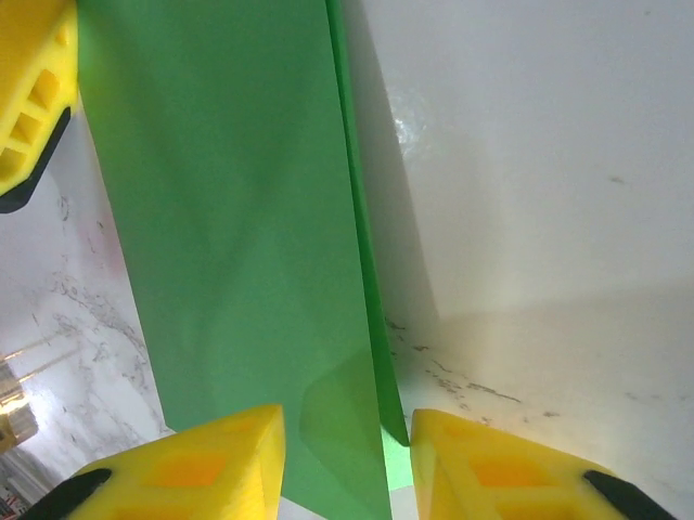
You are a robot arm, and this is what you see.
What is the distance between the camera and pixel 462,158 (inches)? A rough figure will do.
about 3 inches

Please tell me whether pixel 196,385 or pixel 172,158 is farther from the camera.
pixel 196,385

Could you estimate how far pixel 429,191 is from the camera (inches)? A rough figure will do.
about 3 inches

how far away is pixel 541,182 from pixel 196,385
Use inches. A rough figure will do.
about 5 inches

